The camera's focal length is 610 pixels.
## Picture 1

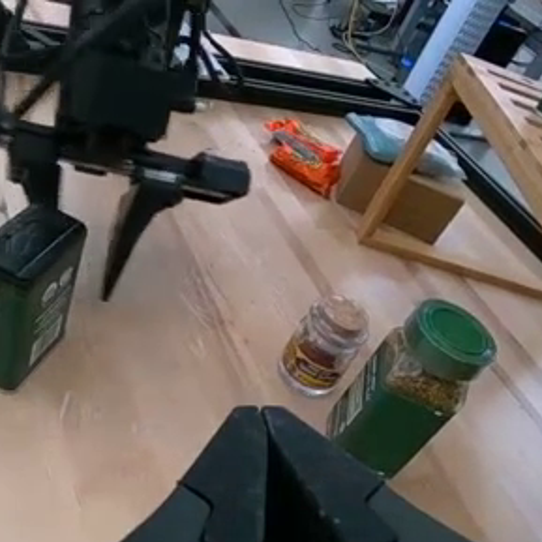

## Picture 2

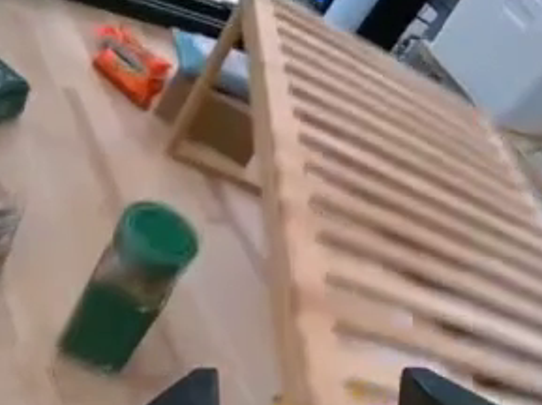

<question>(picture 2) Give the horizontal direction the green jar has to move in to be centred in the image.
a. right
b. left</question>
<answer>a</answer>
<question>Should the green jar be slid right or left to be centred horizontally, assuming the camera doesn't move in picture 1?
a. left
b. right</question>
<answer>a</answer>
